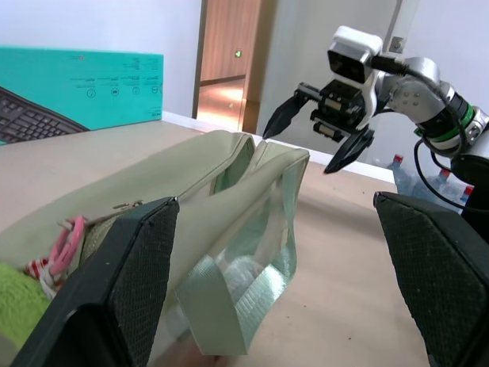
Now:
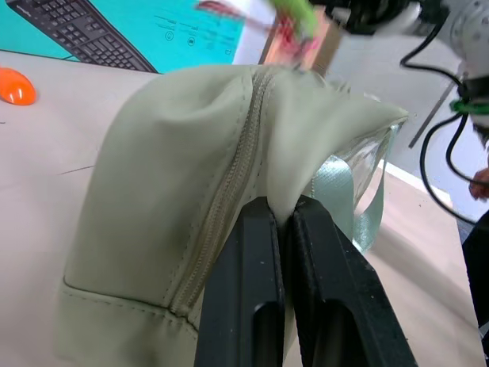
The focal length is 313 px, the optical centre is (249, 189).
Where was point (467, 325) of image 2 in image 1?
hidden
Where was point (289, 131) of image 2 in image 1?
hidden
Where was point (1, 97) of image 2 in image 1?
out of view
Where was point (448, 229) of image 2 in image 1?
hidden
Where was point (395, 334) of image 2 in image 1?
on the gripper
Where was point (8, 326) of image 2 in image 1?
out of view
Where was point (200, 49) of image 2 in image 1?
[126, 96]
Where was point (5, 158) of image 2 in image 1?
out of view
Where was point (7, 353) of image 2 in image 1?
out of view
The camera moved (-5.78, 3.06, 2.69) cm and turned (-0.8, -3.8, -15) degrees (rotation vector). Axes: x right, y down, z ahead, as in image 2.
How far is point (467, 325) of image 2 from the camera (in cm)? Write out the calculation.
Match in image 1: hidden, so can't triangulate
Depth by eye ≈ 30.5 cm
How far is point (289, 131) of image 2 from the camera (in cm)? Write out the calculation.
Match in image 1: hidden, so can't triangulate
Depth by eye ≈ 9.6 cm
